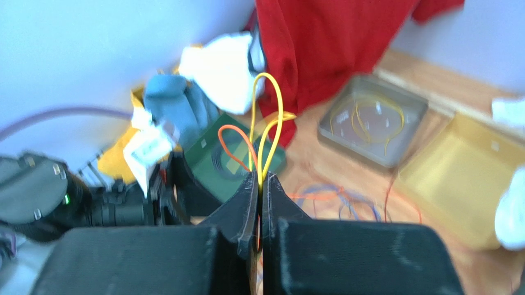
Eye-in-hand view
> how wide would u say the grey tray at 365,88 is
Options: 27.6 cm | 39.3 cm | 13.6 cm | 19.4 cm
19.4 cm
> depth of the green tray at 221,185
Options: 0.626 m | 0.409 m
0.626 m
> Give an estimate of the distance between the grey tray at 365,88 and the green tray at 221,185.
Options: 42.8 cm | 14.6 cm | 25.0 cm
42.8 cm
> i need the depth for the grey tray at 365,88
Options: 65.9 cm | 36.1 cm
65.9 cm
